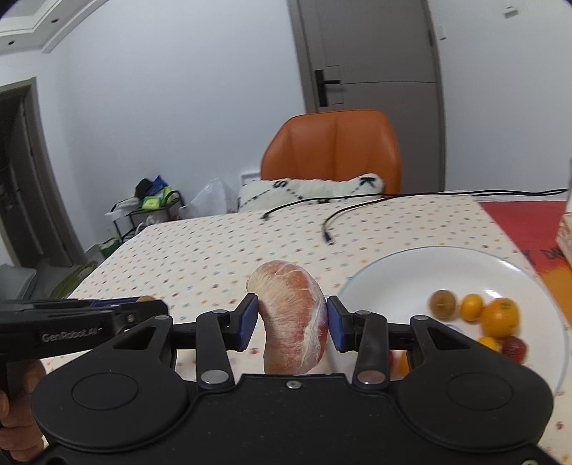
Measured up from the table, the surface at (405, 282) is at 2.0 cm.
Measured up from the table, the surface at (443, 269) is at 2.5 cm.
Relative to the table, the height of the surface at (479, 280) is 2.1 cm.
